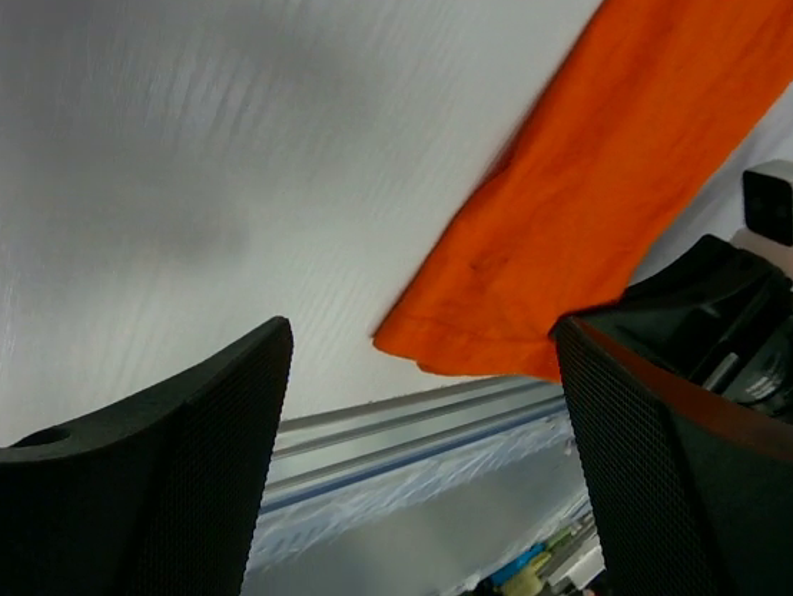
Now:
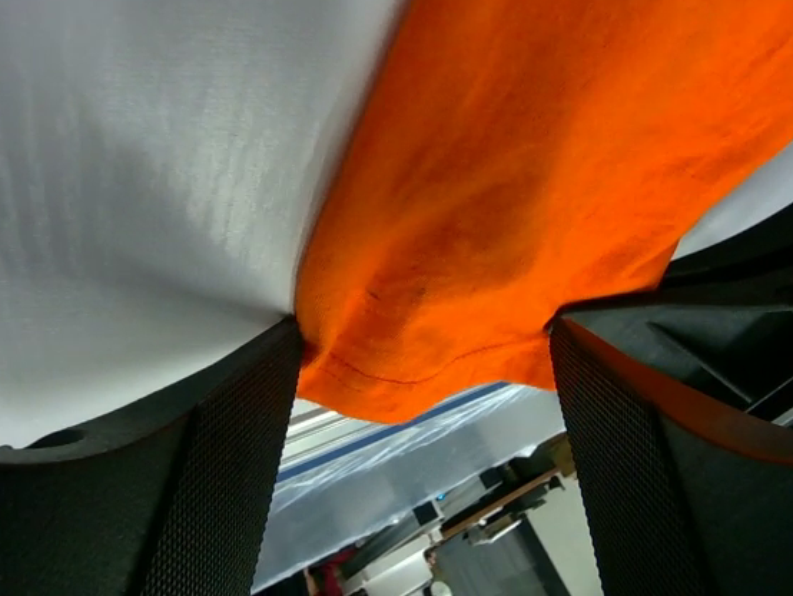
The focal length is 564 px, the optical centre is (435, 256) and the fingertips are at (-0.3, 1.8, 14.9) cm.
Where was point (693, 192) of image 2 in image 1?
[643, 227]
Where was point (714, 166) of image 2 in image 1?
[654, 211]
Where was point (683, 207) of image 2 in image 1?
[637, 237]
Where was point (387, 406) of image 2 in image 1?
[464, 356]
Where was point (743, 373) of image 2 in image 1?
[676, 356]
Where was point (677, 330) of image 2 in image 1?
[635, 330]
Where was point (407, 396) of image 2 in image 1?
[477, 349]
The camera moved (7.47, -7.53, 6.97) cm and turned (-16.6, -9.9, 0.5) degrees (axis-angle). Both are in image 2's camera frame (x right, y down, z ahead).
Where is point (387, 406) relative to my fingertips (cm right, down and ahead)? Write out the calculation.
In image 1: (464, 356)
Lens distortion: small
Without the rotation = (464, 356) rotated by (16.6, 9.9, -0.5) degrees = (564, 191)
Parallax in y = 191 - 406 = -215 px
Pixels from centre = 191 - 256 = -65 px
Depth = (focal length * move down - pixels from centre * move ahead) / parallax = (564 * (-7.53) - (-65) * 6.97) / (-215) = (-4246.92 - (-453.05)) / (-215) = -3793.87 / (-215) = 17.6 cm
Right of the camera = (x - centre x) * depth / focal length = (387 - 435) * 17.6 / 564 = -1.5 cm
Down from the camera = (y - centre y) * depth / focal length = (406 - 256) * 17.6 / 564 = 4.7 cm
Offset = (right, down, depth) - fingertips = (-1.5, 4.7, 17.6) - (-0.3, 1.8, 14.9) = (-1.2, 2.9, 2.7) cm
Between the fingers? no
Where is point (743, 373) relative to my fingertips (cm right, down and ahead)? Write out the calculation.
In image 1: (676, 356)
Lens distortion: small
Without the rotation = (676, 356) rotated by (16.6, 9.9, -0.5) degrees = (799, 190)
Parallax in y = 190 - 373 = -183 px
Pixels from centre = 190 - 256 = -66 px
Depth = (focal length * move down - pixels from centre * move ahead) / parallax = (564 * (-7.53) - (-66) * 6.97) / (-183) = (-4246.92 - (-460.02)) / (-183) = -3786.9 / (-183) = 20.7 cm
Right of the camera ~ 11.5 cm
Down from the camera ~ 4.3 cm
Offset = (right, down, depth) - fingertips = (11.5, 4.3, 20.7) - (-0.3, 1.8, 14.9) = (11.8, 2.5, 5.8) cm
Between the fingers? no
